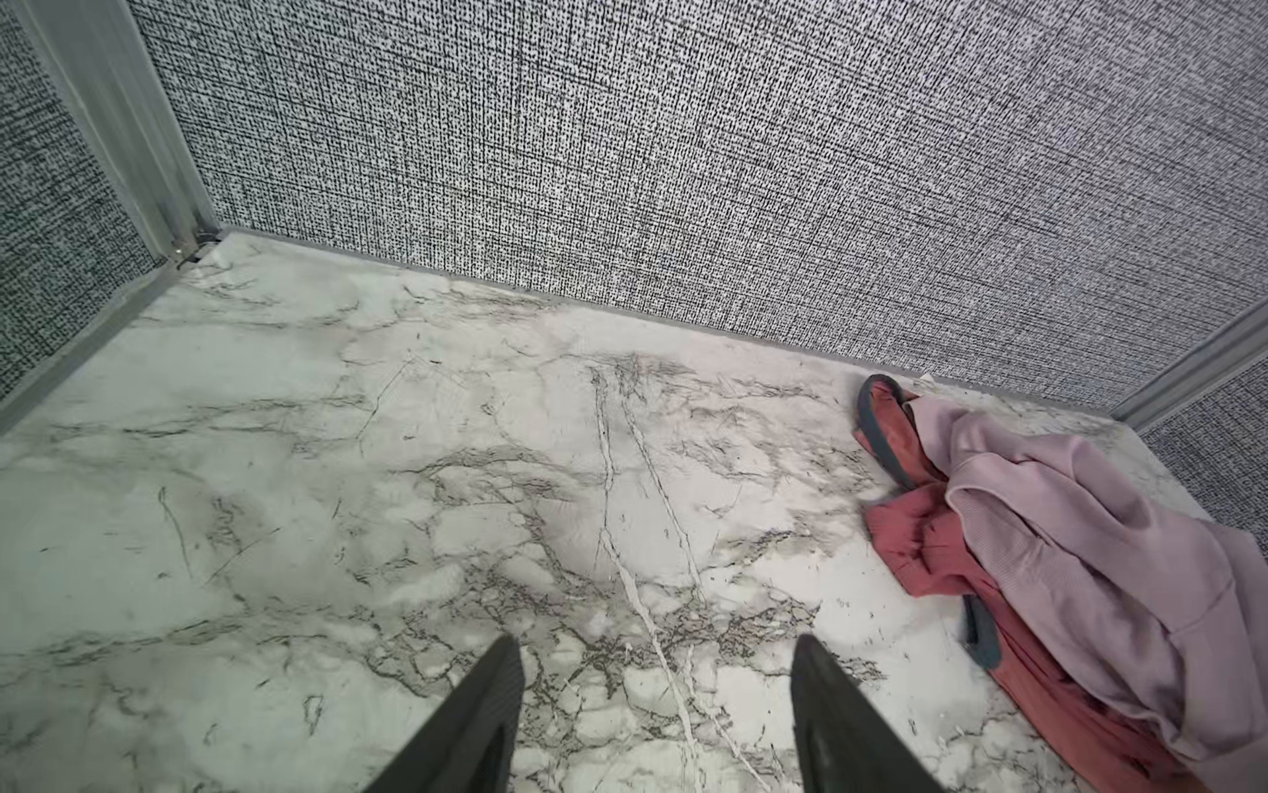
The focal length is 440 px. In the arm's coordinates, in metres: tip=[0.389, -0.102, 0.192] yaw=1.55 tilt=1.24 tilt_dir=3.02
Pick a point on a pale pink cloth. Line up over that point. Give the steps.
Pale pink cloth: pixel (1133, 585)
Going straight down, the gripper lands at: (548, 780)
Gap right in the image ~ 0.393 m
Gap up in the image ~ 0.102 m
Image right, in the arm's axes = (cos(yaw), sin(yaw)) = (cos(1.55), sin(1.55)) = (0.021, 1.000)
Image up, in the arm's axes = (-sin(yaw), cos(yaw)) = (-1.000, 0.021)
Move = gap right * image right + gap up * image up = 0.393 * (0.021, 1.000) + 0.102 * (-1.000, 0.021) = (-0.094, 0.395) m
New position = tip + move = (0.389, -0.102) + (-0.094, 0.395) = (0.295, 0.293) m
Length of the move = sqrt((-0.094)**2 + 0.395**2) = 0.406 m
Already lined up (within 0.02 m)? 0.406 >= 0.02, so no
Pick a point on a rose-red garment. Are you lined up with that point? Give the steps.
Rose-red garment: pixel (1107, 745)
Going straight down, the gripper lands at: (548, 780)
Gap right in the image ~ 0.380 m
Gap up in the image ~ 0.022 m
Image right, in the arm's axes = (cos(yaw), sin(yaw)) = (cos(1.55), sin(1.55)) = (0.021, 1.000)
Image up, in the arm's axes = (-sin(yaw), cos(yaw)) = (-1.000, 0.021)
Move = gap right * image right + gap up * image up = 0.380 * (0.021, 1.000) + 0.022 * (-1.000, 0.021) = (-0.014, 0.380) m
New position = tip + move = (0.389, -0.102) + (-0.014, 0.380) = (0.375, 0.278) m
Length of the move = sqrt((-0.014)**2 + 0.380**2) = 0.380 m
Lined up (within 0.02 m)? 0.380 >= 0.02, so no
